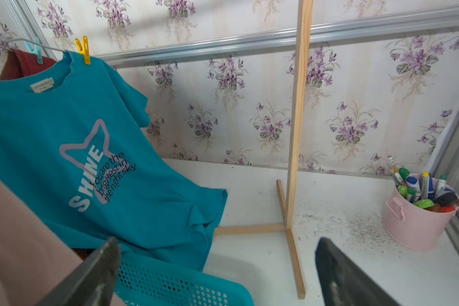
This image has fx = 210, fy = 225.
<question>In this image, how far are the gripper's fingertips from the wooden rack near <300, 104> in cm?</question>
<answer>About 28.8 centimetres.</answer>
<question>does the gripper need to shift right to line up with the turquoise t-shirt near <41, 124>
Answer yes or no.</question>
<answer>No.</answer>
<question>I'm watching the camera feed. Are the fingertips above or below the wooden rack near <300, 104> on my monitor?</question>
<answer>Below.</answer>
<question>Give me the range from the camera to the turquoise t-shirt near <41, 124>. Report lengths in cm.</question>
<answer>About 35.9 centimetres.</answer>
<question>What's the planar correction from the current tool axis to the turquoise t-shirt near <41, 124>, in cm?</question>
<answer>Left: 29.8 centimetres and down: 6.7 centimetres.</answer>
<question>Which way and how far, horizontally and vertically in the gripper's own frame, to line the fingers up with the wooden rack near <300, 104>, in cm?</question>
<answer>Right: 13.2 centimetres and down: 3.1 centimetres.</answer>
